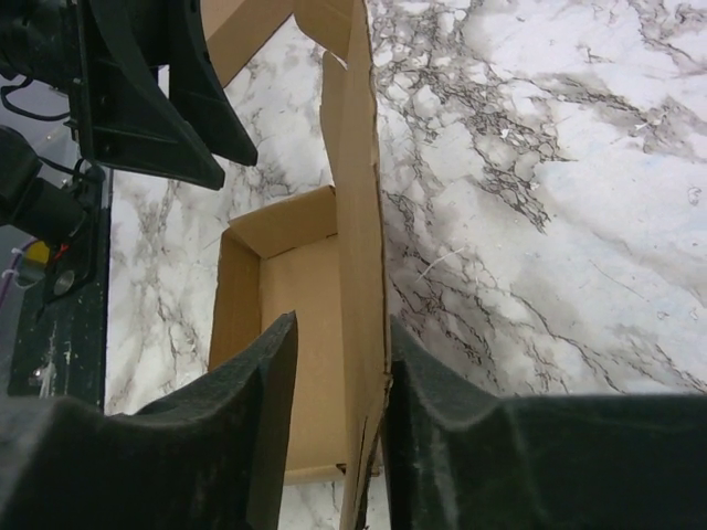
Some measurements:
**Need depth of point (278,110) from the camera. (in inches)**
Approximately 18.2in

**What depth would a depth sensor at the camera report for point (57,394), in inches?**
Approximately 16.0in

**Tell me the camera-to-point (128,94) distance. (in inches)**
Approximately 10.1in

